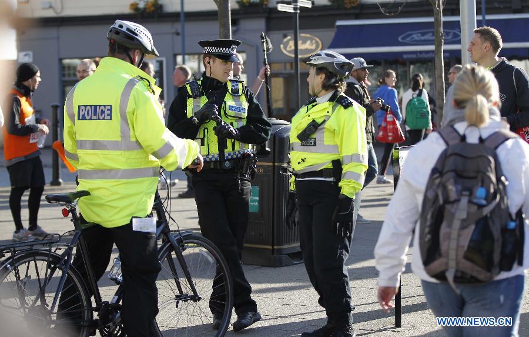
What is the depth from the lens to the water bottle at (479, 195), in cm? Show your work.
Opposite edges: (480, 186), (480, 205)
Real size across the line of sight: about 6.6 cm
Apparent size = 205 - 186 = 19 px
Focal length: about 770 px
Depth = focal length * real size / apparent size = 770 * 6.6 / 19 = 267.5 cm
